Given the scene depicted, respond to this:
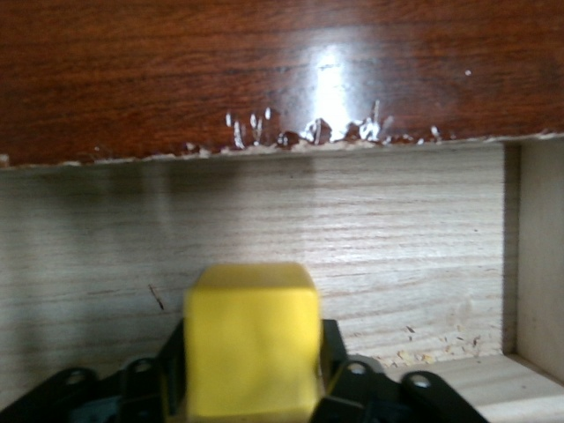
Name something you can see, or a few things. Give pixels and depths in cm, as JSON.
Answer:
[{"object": "yellow cube", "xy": [251, 340], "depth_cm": 12.5}]

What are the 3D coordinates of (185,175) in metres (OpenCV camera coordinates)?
(-0.049, -0.018, 0.170)

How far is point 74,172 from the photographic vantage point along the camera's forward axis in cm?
16.4

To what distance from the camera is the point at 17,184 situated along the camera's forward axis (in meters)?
0.16

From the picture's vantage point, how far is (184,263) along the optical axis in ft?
0.57

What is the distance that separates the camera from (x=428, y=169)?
184 millimetres

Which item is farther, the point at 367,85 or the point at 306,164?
the point at 306,164

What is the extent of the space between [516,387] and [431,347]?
4.2cm

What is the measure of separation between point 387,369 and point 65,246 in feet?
0.59

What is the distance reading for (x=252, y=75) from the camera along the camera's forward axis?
0.09 meters

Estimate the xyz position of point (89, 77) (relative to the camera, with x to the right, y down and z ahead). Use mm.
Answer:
(-47, -32, 81)

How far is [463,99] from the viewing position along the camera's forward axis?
0.09m

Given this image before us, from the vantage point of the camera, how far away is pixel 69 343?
16.8 centimetres

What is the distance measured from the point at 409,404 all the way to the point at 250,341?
5.6cm

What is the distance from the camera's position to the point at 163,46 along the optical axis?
0.273 ft

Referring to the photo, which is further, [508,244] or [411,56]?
[508,244]

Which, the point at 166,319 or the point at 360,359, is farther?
the point at 166,319

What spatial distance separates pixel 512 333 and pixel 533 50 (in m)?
0.17
